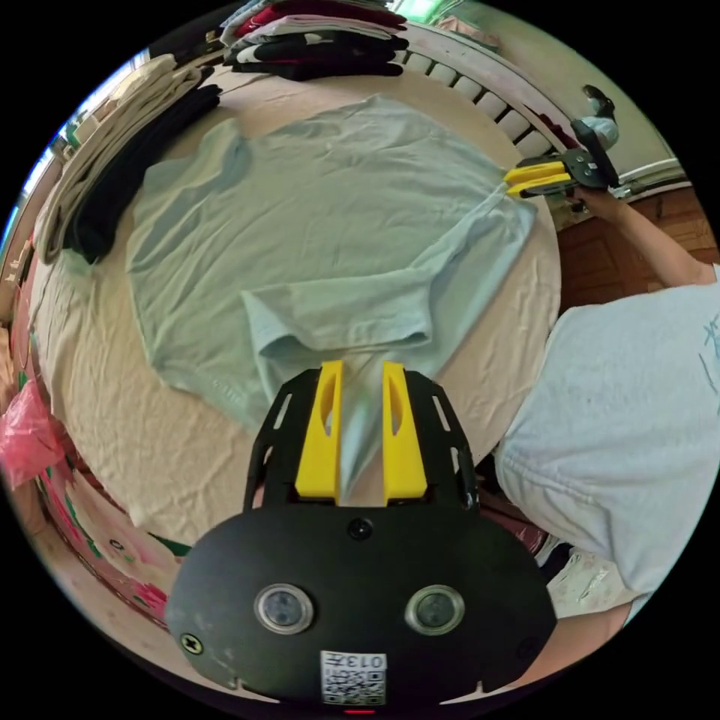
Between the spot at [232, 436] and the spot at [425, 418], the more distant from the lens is the spot at [232, 436].
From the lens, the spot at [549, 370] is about 24 cm away.
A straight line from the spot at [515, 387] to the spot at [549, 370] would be 7 cm long.
